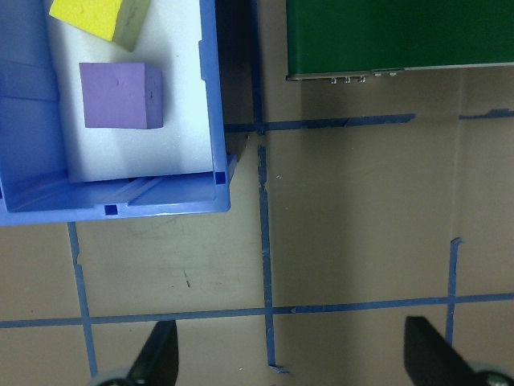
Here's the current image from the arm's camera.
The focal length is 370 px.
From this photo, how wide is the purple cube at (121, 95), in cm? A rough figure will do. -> Around 8 cm
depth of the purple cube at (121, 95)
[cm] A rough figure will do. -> Around 34 cm
